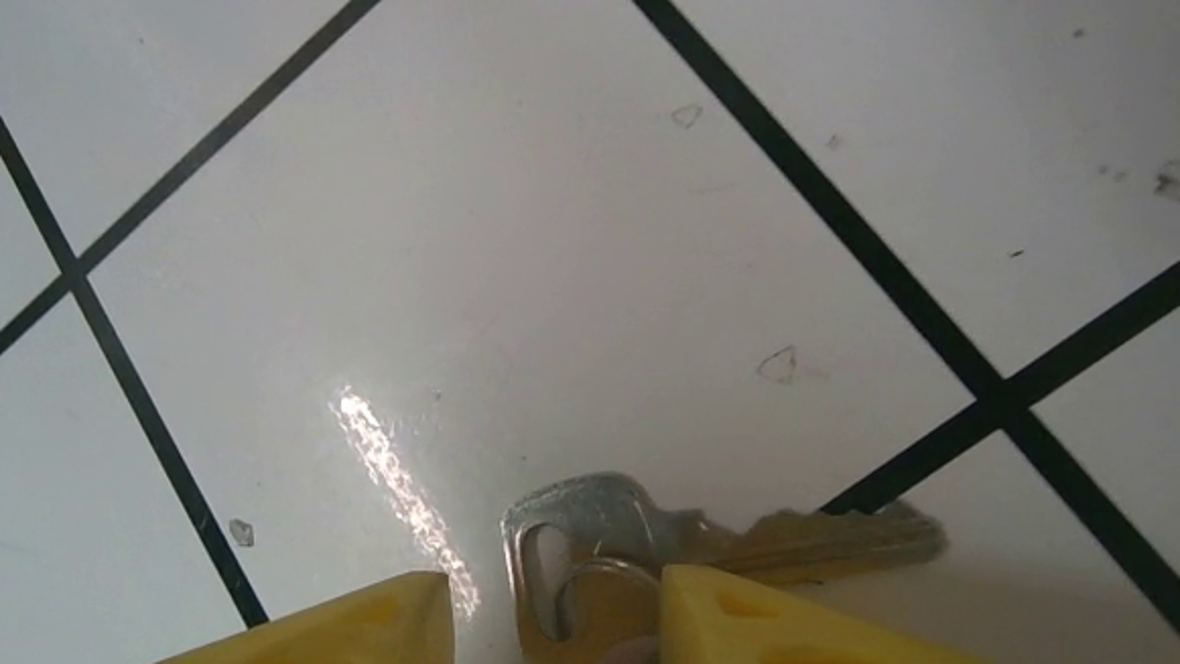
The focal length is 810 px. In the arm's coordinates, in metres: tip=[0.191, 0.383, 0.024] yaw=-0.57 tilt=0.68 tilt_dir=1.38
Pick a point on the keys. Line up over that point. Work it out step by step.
Keys: at (701, 547)
Where the gripper would land: (581, 593)
Error right in the image ≈ 0.016 m
Error up in the image ≈ 0.007 m
Image right, in the arm's axes = (cos(yaw), sin(yaw)) = (cos(-0.57), sin(-0.57)) = (0.842, -0.540)
Image up, in the arm's axes = (-sin(yaw), cos(yaw)) = (0.540, 0.842)
Move = error right · image right + error up · image up = 0.016 · (0.842, -0.540) + 0.007 · (0.540, 0.842) = (0.017, -0.003) m
Goal = tip + move = (0.191, 0.383) + (0.017, -0.003) = (0.208, 0.380) m
Distance to move = √(0.017² + (-0.003)²) = 0.017 m
Lined up already (within 0.02 m)? 0.017 < 0.02, so yes
